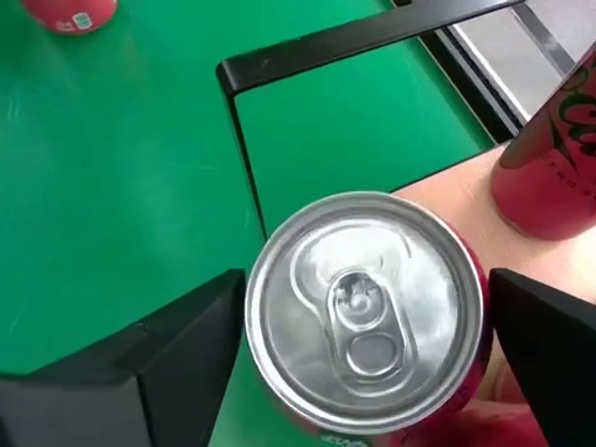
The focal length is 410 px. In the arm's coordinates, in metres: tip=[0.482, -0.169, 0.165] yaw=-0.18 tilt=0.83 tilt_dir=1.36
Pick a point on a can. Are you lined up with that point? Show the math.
Can: pixel (365, 325)
Where the gripper would land if lowered straight down: (376, 290)
Gap right in the image ≈ -0.005 m
Gap up in the image ≈ -0.012 m
Image right, in the arm's axes = (cos(yaw), sin(yaw)) = (cos(-0.18), sin(-0.18)) = (0.984, -0.179)
Image up, in the arm's axes = (-sin(yaw), cos(yaw)) = (0.179, 0.984)
Move = gap right * image right + gap up * image up = -0.005 * (0.984, -0.179) + (-0.012) * (0.179, 0.984) = (-0.007, -0.011) m
New position = tip + move = (0.482, -0.169) + (-0.007, -0.011) = (0.475, -0.180) m
Distance to move = sqrt((-0.007)^2 + (-0.011)^2) = 0.013 m
Lined up (within 0.02 m)? 0.013 < 0.02, so yes
